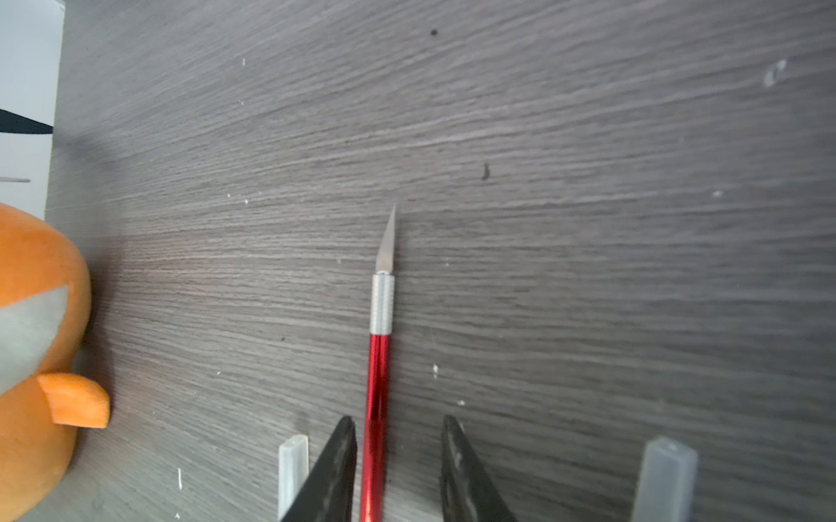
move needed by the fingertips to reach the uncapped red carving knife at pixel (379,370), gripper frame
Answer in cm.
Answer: Left: 0.9 cm; up: 1.1 cm; forward: 1.2 cm.
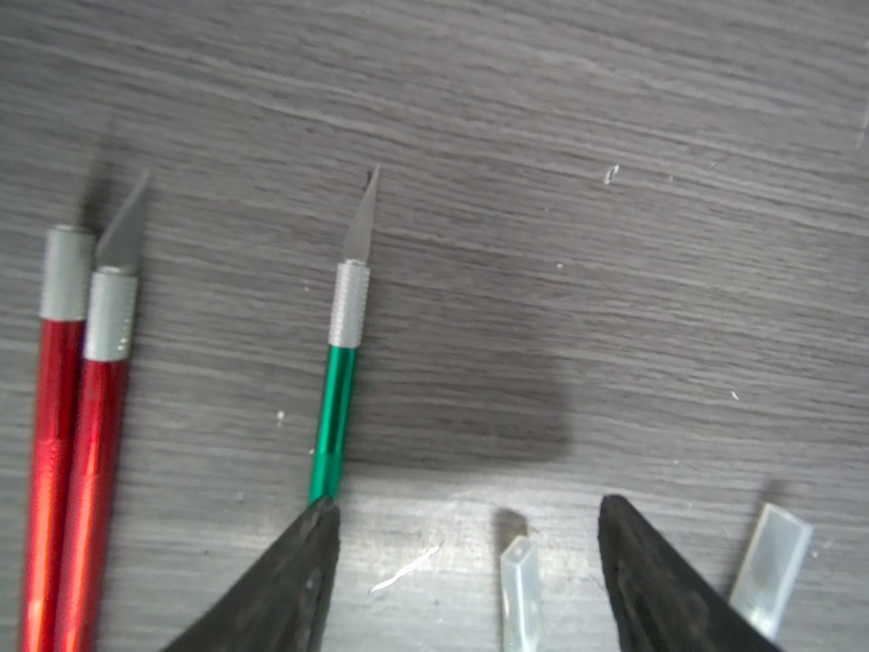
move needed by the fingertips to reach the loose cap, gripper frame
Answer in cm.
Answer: Right: 1.6 cm; down: 2.2 cm; back: 0.2 cm.
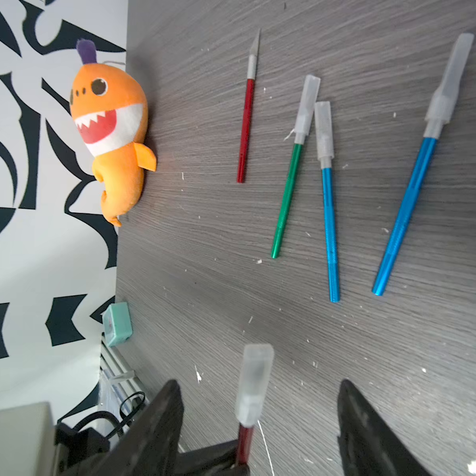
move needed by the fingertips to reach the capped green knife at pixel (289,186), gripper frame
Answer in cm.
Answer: Right: 2.0 cm; up: 2.4 cm; forward: 16.3 cm.
